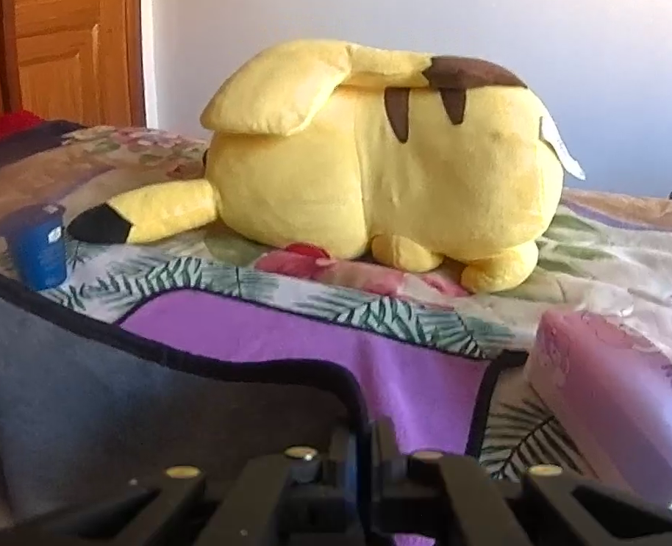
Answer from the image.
Please report the distance between the lens and the point at (x=626, y=439).
approx. 24.4 cm

Depth reading at the point at (x=364, y=131)?
approx. 52.5 cm

distance from the point at (x=364, y=131) to the point at (x=626, y=439)?
approx. 38.0 cm

Please give distance of the point at (x=154, y=264) from the point at (x=120, y=539).
approx. 45.7 cm

Give the depth of the point at (x=154, y=264) relative to the camera.
approx. 49.6 cm

Checking: how far is the point at (x=659, y=227) from the point at (x=545, y=98)?
approx. 83.4 cm

please estimate depth for the point at (x=545, y=98)
approx. 134.2 cm

Compared with the point at (x=120, y=539), is the point at (x=659, y=227) closer to the camera?
no

